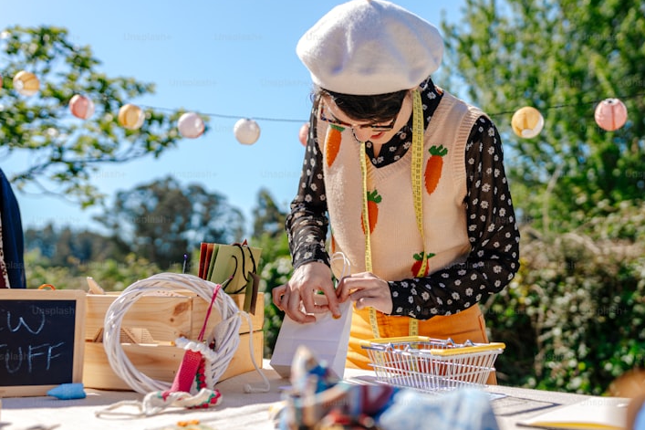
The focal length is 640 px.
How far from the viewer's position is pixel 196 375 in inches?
57.7

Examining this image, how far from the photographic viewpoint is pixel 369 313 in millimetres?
1998

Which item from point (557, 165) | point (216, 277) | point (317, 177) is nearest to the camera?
point (216, 277)

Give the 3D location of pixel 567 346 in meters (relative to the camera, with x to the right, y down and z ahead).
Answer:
(2.09, 1.12, 5.31)

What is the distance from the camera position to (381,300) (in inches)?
65.5

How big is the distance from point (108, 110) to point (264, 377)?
7.92m

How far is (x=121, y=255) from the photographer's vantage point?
16.3 meters

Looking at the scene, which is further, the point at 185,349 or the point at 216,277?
the point at 216,277

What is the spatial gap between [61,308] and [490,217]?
1.17 meters

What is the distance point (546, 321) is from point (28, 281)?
7417 mm

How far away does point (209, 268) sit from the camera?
72.9 inches

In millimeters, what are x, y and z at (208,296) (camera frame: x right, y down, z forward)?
(-283, 204, 1635)

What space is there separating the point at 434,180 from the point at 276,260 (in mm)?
3942

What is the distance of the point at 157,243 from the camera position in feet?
52.5

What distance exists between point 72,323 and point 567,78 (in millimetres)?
13529

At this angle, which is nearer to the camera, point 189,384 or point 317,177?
point 189,384

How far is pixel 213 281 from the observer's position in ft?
6.02

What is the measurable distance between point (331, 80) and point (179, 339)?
73 centimetres

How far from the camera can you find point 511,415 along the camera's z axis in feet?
4.02

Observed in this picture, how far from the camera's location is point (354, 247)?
205cm

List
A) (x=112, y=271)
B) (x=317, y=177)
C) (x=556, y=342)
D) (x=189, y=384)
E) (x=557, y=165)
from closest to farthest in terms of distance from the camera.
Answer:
(x=189, y=384) → (x=317, y=177) → (x=556, y=342) → (x=112, y=271) → (x=557, y=165)

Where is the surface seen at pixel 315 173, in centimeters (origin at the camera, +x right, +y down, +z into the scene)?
(-2, -14, 217)

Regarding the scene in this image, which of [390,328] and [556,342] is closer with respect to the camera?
[390,328]
